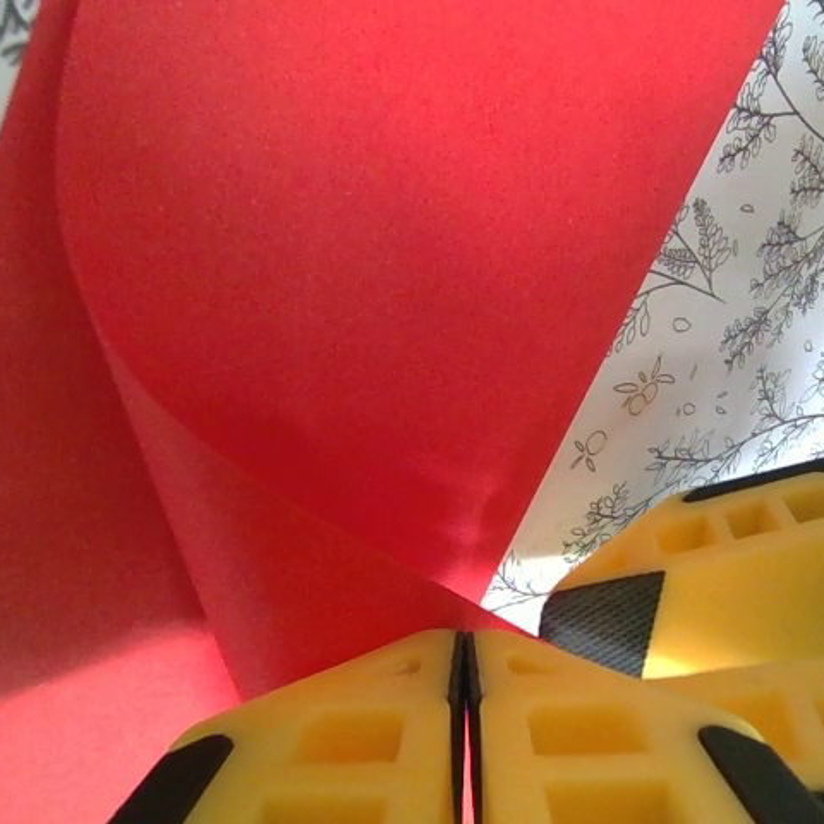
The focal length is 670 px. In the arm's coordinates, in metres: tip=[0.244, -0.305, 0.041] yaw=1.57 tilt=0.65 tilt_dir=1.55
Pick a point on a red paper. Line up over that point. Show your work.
Red paper: at (363, 230)
Spot straight below the gripper: (371, 564)
Gap right in the picture ≈ 0.003 m
Gap up in the picture ≈ 0.055 m
Picture right, in the arm's axes = (cos(yaw), sin(yaw)) = (cos(1.57), sin(1.57)) = (0.001, 1.000)
Picture up, in the arm's axes = (-sin(yaw), cos(yaw)) = (-1.000, 0.001)
Move = gap right * picture right + gap up * picture up = 0.003 * (0.001, 1.000) + 0.055 * (-1.000, 0.001) = (-0.055, 0.003) m
Goal = tip + move = (0.244, -0.305) + (-0.055, 0.003) = (0.189, -0.302) m
Distance to move = sqrt((-0.055)^2 + 0.003^2) = 0.055 m
Lined up before the move (within 0.02 m)? 0.055 >= 0.02, so no
